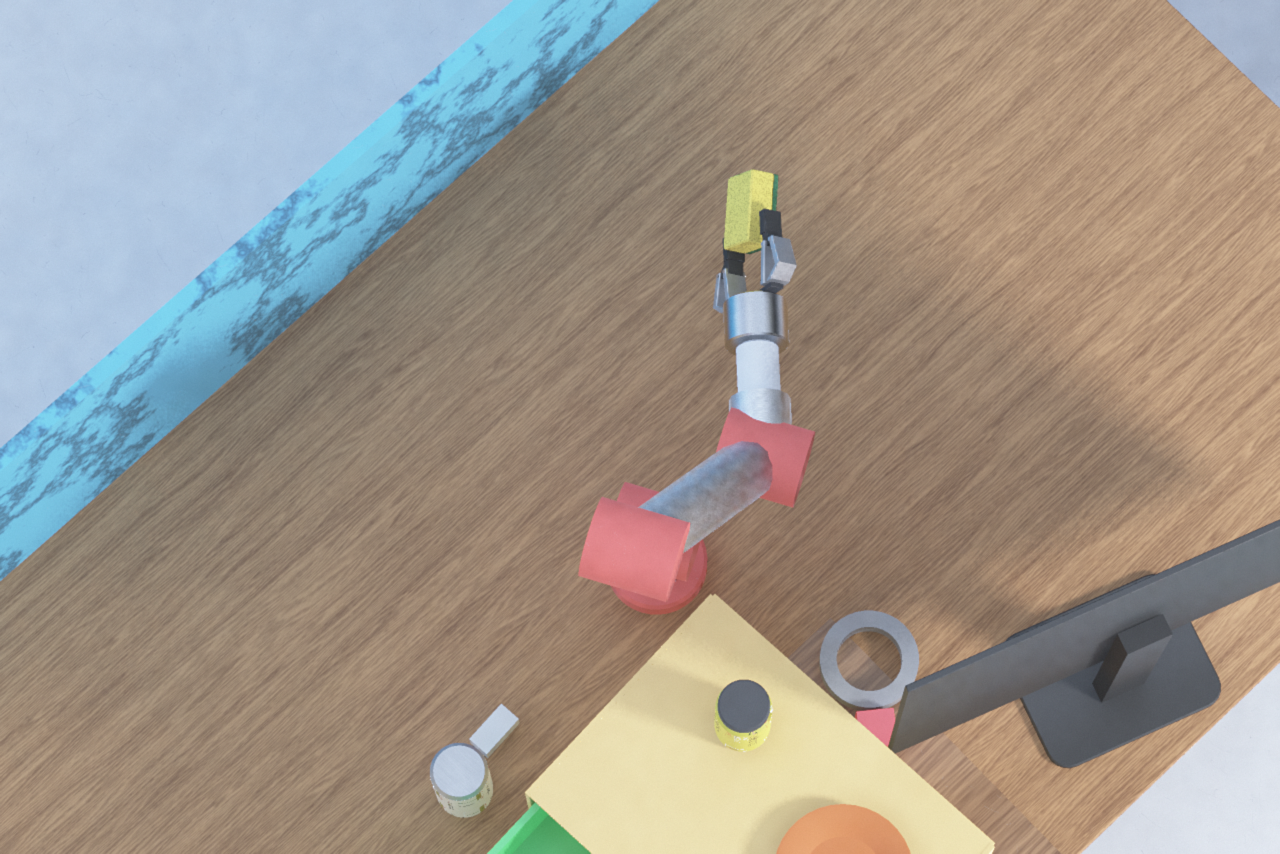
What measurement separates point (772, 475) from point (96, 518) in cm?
82.8

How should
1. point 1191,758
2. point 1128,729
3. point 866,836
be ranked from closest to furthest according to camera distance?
point 866,836 → point 1128,729 → point 1191,758

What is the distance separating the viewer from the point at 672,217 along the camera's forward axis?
15.181 feet

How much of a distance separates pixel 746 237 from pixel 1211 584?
671mm

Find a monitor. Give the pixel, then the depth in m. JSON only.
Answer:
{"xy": [1101, 660], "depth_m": 4.339}

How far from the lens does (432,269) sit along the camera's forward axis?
4.613m

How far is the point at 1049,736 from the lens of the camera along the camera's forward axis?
4.445m

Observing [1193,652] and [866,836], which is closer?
[866,836]

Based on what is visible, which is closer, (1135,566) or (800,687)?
(800,687)

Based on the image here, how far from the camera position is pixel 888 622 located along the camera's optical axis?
4466 millimetres

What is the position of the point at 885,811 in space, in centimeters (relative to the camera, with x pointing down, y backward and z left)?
(41.8, -418.8, -26.7)

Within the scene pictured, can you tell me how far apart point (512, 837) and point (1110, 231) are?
1060 millimetres

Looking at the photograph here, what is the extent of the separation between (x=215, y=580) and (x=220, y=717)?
0.536 feet

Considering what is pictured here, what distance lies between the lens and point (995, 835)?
174.14 inches

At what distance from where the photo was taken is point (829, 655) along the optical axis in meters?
4.456

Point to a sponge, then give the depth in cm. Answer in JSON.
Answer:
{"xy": [747, 208], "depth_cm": 441.1}

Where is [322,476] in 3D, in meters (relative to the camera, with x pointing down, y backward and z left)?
(0.058, -4.546, 0.375)

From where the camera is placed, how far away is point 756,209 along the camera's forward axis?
4.412 metres

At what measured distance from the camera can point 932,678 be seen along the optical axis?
13.049ft
